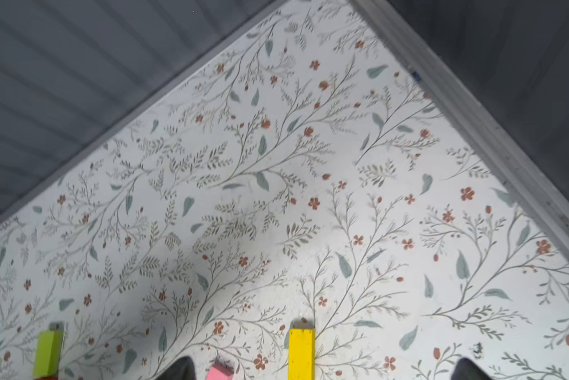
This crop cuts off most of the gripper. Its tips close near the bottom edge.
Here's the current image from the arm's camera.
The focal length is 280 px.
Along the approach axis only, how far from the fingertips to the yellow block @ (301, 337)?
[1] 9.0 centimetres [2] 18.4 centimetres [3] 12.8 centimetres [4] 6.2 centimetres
2
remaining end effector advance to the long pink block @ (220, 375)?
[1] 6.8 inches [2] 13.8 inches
1
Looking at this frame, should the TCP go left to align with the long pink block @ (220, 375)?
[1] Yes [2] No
1
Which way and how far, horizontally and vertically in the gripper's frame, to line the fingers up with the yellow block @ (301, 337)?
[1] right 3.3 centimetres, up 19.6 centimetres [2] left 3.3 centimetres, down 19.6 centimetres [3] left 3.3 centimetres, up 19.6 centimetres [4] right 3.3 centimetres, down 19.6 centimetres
2
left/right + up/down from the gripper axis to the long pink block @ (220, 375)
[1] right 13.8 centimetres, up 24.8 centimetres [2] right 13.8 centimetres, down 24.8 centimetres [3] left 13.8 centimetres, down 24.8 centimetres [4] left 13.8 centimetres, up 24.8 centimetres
3
